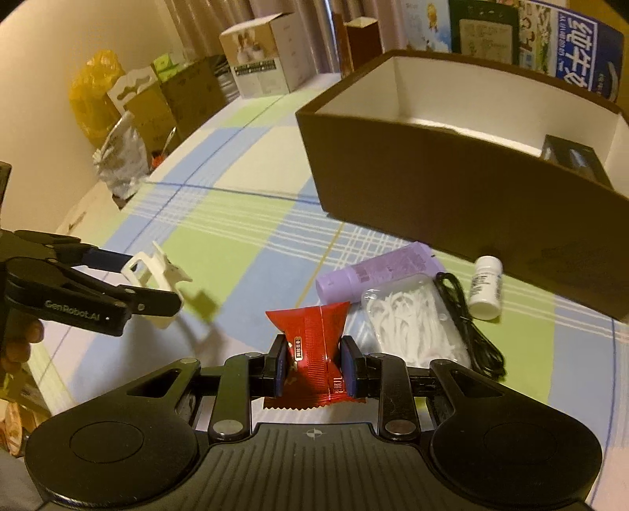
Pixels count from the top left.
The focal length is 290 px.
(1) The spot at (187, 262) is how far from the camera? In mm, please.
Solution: roughly 317 millimeters
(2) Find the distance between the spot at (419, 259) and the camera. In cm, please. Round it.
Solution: roughly 24 centimeters
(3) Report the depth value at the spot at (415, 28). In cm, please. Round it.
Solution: roughly 40 centimeters
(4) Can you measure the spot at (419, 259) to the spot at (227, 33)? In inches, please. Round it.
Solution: roughly 24 inches
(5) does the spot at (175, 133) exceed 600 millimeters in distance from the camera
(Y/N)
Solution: Y
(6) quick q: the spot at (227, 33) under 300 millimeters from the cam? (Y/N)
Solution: N
